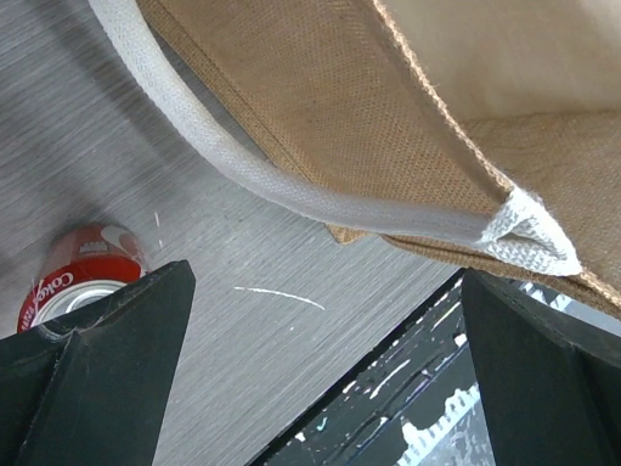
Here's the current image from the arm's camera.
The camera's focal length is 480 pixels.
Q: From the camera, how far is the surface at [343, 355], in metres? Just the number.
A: 0.407
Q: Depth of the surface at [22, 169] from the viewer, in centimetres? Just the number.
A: 28.7
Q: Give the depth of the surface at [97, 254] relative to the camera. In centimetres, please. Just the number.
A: 22.8
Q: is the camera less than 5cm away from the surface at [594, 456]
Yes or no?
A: no
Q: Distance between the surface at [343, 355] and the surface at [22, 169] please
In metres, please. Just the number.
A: 0.272
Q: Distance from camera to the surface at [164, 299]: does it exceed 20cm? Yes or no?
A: no
